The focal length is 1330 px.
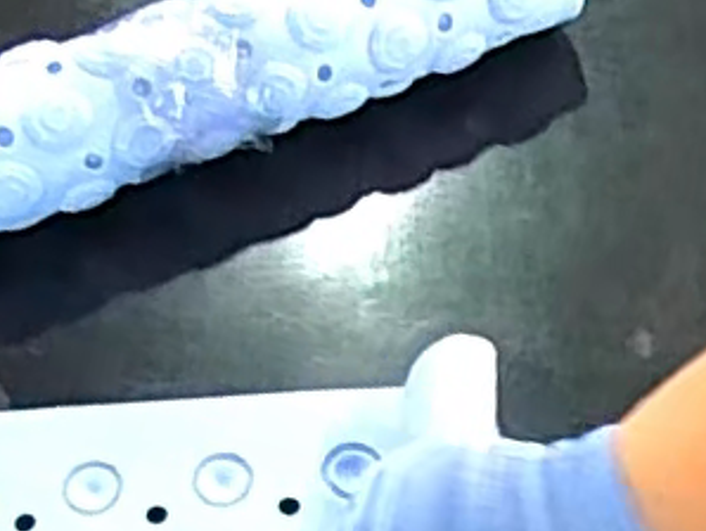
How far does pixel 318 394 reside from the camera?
515 millimetres

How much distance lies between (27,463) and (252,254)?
0.420 ft

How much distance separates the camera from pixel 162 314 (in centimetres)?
55.1

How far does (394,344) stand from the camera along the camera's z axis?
0.534 meters

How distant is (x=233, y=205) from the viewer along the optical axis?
60.7 cm

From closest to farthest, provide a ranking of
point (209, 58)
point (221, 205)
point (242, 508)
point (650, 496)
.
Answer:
1. point (650, 496)
2. point (242, 508)
3. point (209, 58)
4. point (221, 205)

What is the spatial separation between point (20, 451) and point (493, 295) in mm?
200

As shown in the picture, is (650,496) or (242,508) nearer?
(650,496)

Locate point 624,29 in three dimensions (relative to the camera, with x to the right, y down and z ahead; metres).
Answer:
(0.127, -0.110, 0.630)

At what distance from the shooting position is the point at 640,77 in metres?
0.616

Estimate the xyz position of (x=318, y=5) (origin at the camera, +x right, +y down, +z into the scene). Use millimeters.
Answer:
(-14, -107, 556)

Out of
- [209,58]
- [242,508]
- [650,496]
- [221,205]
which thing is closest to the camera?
[650,496]

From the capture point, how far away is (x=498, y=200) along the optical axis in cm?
57.1

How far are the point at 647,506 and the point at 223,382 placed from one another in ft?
0.604

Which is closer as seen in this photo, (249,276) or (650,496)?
(650,496)

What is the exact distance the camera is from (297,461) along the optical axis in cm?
50.3

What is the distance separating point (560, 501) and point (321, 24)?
236 millimetres

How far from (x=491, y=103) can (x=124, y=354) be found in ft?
0.679

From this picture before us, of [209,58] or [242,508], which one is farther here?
[209,58]

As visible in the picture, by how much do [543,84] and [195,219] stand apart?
171mm

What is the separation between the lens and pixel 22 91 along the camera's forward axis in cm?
53.8

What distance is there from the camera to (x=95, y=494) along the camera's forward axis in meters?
0.499

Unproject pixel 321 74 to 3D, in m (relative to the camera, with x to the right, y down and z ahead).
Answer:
(-0.013, -0.079, 0.560)
